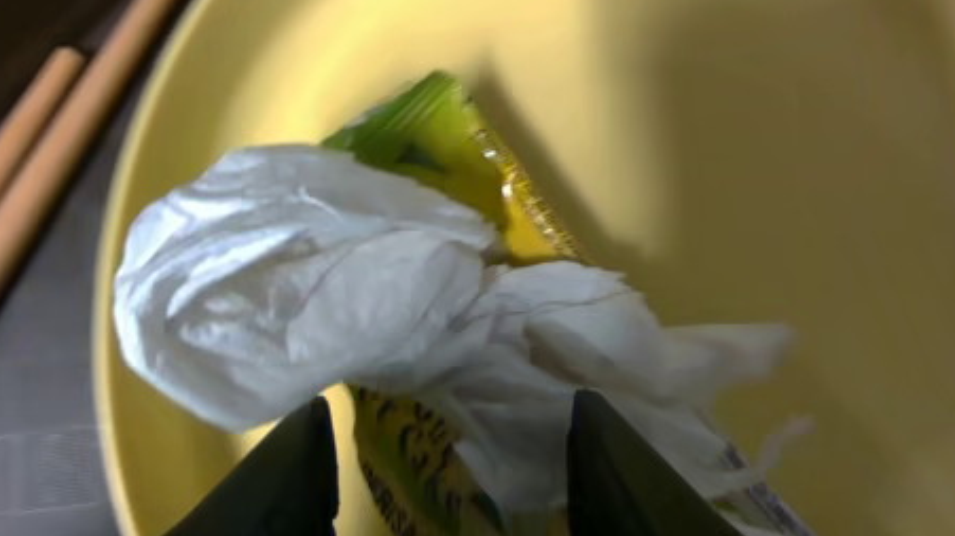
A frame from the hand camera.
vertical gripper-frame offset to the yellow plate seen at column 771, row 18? 4.8 cm up
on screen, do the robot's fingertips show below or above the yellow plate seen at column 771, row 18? below
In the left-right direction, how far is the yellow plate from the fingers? 6.6 cm right
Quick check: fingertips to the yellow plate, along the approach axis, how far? 6.7 cm
